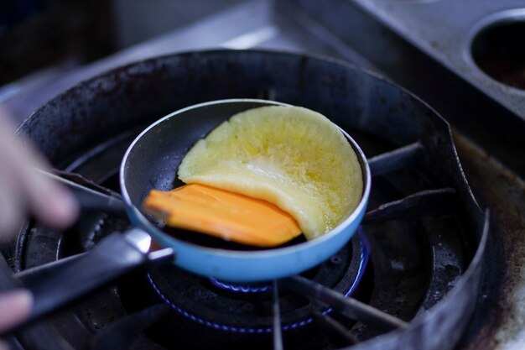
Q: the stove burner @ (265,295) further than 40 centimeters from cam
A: Yes.
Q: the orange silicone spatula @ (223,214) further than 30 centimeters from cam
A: Yes.
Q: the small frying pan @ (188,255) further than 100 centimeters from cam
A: No.
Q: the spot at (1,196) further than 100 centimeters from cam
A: No.
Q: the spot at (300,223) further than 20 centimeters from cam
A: Yes.
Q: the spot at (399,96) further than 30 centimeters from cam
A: Yes.
